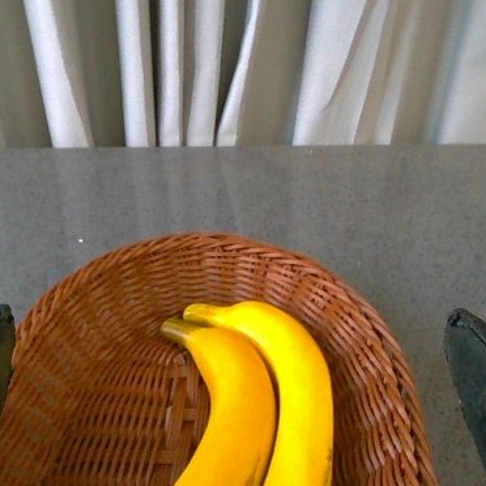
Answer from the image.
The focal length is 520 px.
remaining stroke from the gripper tips to the wicker basket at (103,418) (inches) = 5.6
the wicker basket vertical misalignment, end effector frame (inches) = down: 8.4
the wicker basket lateral offset from jaws (inches) = left: 2.4
